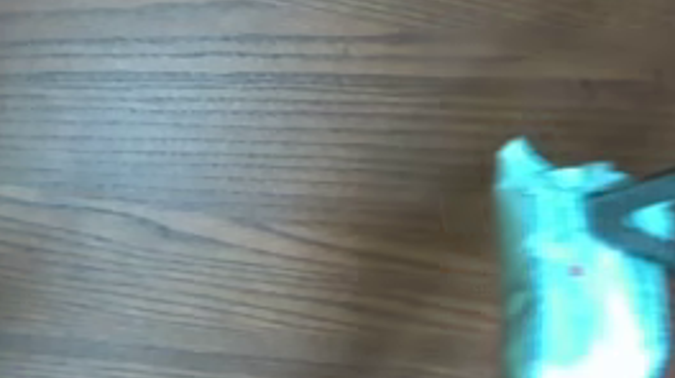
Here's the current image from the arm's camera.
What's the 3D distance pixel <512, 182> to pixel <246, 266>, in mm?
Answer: About 156 mm
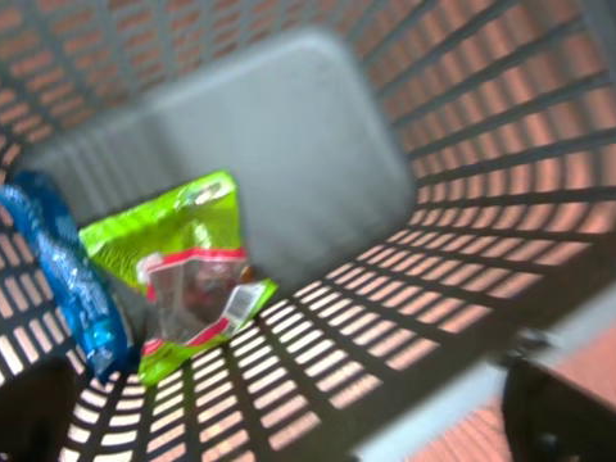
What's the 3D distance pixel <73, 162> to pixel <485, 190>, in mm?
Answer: About 364 mm
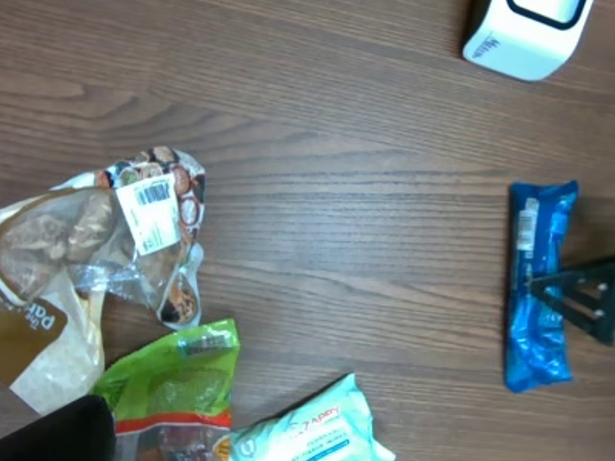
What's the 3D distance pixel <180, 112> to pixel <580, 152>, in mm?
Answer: About 382 mm
